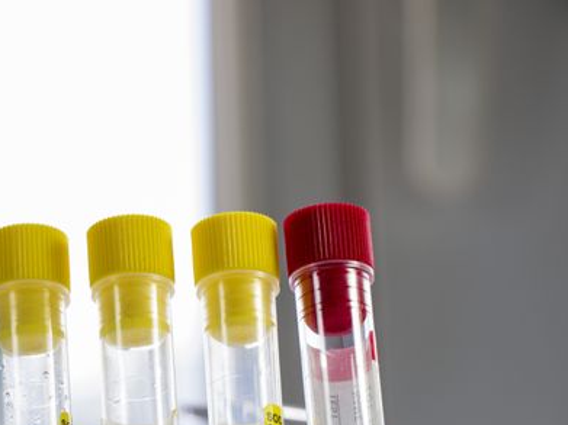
Input: how long the yellow cap at pixel <130, 247> in real life
Output: Roughly 15 mm
Input: How long would a straight line from the red cap at pixel <327, 235> to the yellow cap at pixel <130, 247> be?
Output: Roughly 38 mm
Input: how big is the red cap at pixel <327, 235> lengthwise
Output: Roughly 16 mm
Input: How far away from the viewer does the red cap at pixel <327, 235> sit?
Output: Roughly 345 mm
